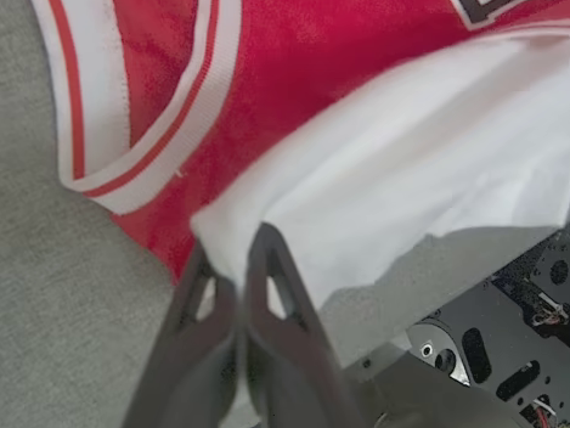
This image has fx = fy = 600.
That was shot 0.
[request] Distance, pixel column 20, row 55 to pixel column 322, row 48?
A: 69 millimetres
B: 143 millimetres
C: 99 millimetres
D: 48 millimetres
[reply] C
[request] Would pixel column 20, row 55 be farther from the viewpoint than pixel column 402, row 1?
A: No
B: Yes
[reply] A
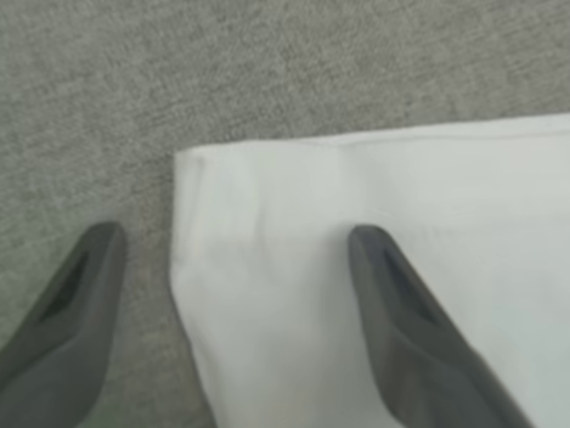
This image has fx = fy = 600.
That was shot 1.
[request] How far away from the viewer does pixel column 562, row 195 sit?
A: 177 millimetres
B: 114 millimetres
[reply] B
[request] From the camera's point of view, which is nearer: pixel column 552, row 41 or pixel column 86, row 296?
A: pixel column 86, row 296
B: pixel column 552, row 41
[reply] A
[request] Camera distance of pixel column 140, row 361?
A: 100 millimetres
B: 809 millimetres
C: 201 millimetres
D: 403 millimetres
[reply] A
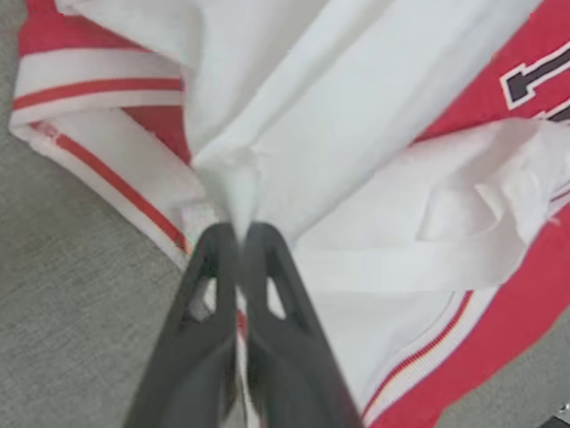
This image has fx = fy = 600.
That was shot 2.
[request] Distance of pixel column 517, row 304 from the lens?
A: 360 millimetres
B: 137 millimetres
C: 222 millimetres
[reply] C
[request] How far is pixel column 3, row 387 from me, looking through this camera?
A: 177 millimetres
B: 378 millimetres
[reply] A
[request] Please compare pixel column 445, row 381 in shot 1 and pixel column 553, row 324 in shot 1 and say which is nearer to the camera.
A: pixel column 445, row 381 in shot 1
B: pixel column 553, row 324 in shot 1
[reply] A
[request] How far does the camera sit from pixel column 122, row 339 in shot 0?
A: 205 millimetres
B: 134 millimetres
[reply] A
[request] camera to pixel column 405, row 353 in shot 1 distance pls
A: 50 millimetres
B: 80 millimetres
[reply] B
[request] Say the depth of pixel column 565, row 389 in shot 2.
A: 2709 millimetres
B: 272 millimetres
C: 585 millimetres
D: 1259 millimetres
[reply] B
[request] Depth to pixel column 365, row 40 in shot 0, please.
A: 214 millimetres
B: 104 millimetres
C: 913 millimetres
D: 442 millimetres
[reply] A
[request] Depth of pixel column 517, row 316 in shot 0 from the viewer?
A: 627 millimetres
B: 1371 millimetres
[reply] A
